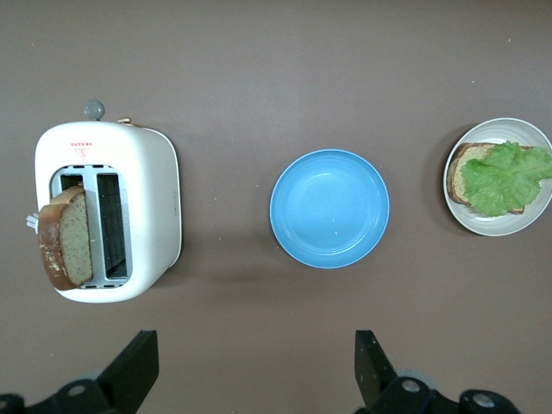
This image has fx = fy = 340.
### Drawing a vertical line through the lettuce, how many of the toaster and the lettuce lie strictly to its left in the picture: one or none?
one

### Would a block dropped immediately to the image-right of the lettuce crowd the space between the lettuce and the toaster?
no

